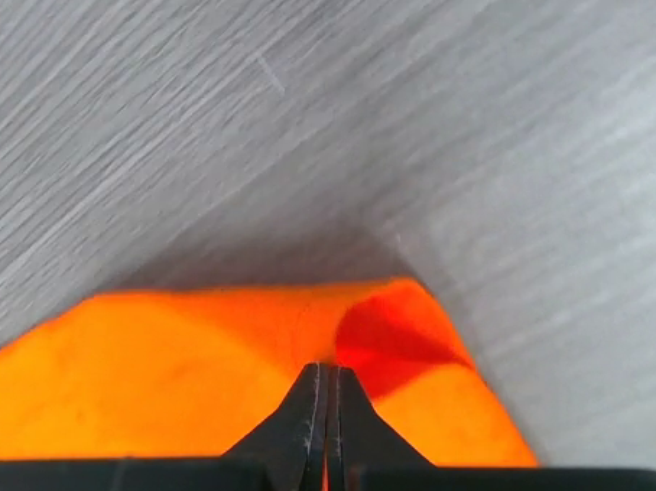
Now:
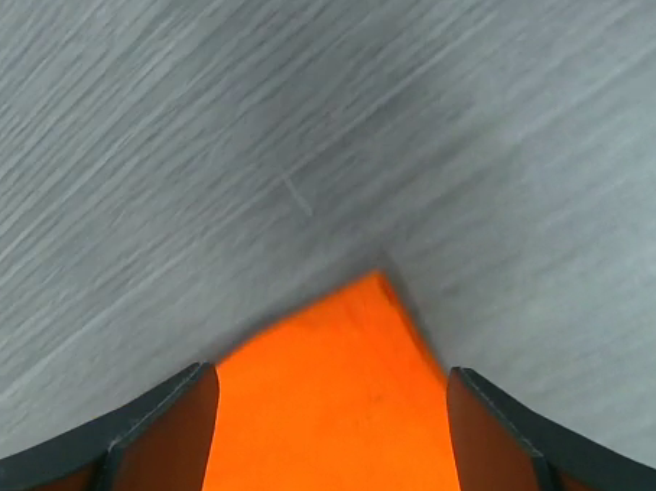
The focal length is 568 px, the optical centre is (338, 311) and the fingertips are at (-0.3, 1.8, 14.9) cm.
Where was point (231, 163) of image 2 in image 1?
[207, 42]
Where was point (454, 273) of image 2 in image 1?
[420, 147]
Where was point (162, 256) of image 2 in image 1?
[139, 142]
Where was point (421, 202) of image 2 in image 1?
[388, 77]
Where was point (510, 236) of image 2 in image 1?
[472, 108]
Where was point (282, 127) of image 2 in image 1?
[256, 3]
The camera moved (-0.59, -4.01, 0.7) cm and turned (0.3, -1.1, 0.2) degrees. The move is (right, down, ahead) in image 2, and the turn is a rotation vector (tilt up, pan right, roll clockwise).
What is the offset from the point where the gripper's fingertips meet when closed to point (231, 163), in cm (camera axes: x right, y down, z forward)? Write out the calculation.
Match in image 1: (207, 42)
Lens distortion: small
Corrected for the turn = (207, 42) rotated by (-0.3, 1.1, -0.2) degrees = (218, 47)
Parallax in y = 47 − 163 = -116 px
Pixels from centre = 47 − 311 = -264 px
Depth = (focal length × move down − pixels from centre × move ahead) ÷ parallax = (568 × (-4.01) − (-264) × 0.7) ÷ (-116) = (-2277.68 − (-184.8)) ÷ (-116) = -2092.88 ÷ (-116) = 18.0 cm
Right of the camera = (x − centre x) × depth ÷ focal length = (231 − 338) × 18.0 ÷ 568 = -3.4 cm
Down from the camera = (y − centre y) × depth ÷ focal length = (163 − 311) × 18.0 ÷ 568 = -4.7 cm
From the fingertips = (right, down, depth) − fingertips = (-3.4, -4.7, 18.0) − (-0.3, 1.8, 14.9) = (-3.1, -6.5, 3.1) cm
Would the fingertips close on that exact spot? no
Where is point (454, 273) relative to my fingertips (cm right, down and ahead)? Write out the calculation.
Match in image 1: (420, 147)
Lens distortion: small
Corrected for the turn = (420, 147) rotated by (-0.3, 1.1, -0.2) degrees = (430, 149)
Parallax in y = 149 − 273 = -124 px
Pixels from centre = 149 − 311 = -162 px
Depth = (focal length × move down − pixels from centre × move ahead) ÷ parallax = (568 × (-4.01) − (-162) × 0.7) ÷ (-124) = (-2277.68 − (-113.4)) ÷ (-124) = -2164.28 ÷ (-124) = 17.5 cm
Right of the camera = (x − centre x) × depth ÷ focal length = (454 − 338) × 17.5 ÷ 568 = 3.6 cm
Down from the camera = (y − centre y) × depth ÷ focal length = (273 − 311) × 17.5 ÷ 568 = -1.2 cm
From the fingertips = (right, down, depth) − fingertips = (3.6, -1.2, 17.5) − (-0.3, 1.8, 14.9) = (3.9, -3.0, 2.6) cm
Would the fingertips close on that exact spot? no
